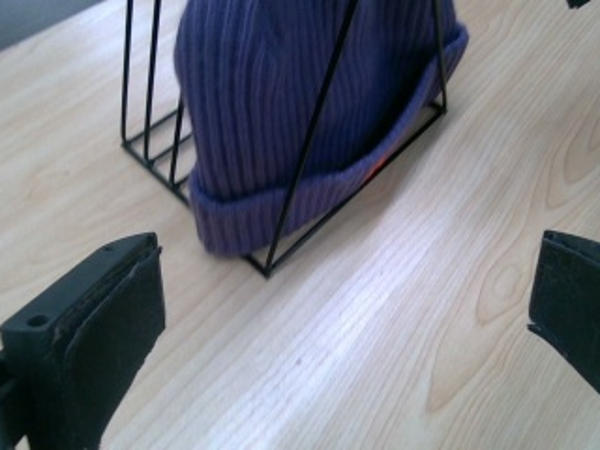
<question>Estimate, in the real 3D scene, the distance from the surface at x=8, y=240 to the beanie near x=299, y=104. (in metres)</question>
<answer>Roughly 0.216 metres.</answer>
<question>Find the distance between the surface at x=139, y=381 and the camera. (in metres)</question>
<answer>Roughly 0.212 metres.</answer>
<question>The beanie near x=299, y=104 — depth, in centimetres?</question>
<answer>Roughly 18.6 centimetres.</answer>
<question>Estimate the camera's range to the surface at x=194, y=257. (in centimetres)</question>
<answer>Roughly 25.2 centimetres.</answer>
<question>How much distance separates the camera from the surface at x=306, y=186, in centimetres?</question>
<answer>Roughly 21.3 centimetres.</answer>
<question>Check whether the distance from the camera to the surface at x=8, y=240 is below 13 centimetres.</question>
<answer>No.</answer>
